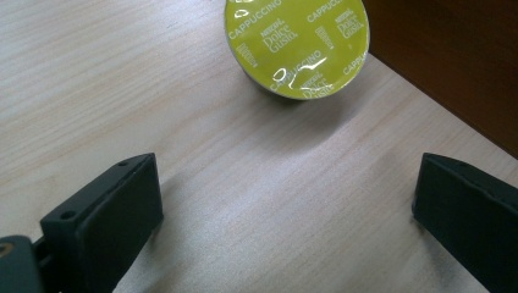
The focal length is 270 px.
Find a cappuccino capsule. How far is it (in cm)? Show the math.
Location: (296, 42)
Opposite edges: (231, 50), (368, 50)
Size in pixels = 368 − 231 = 137 px
Actual size ≈ 5.2 cm
Distance from the camera = focal length × actual size ÷ size in pixels = 270 × 5.2 ÷ 137 = 10.2 cm
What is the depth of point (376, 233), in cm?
9.9
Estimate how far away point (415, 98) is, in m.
0.124
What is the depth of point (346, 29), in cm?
9.9
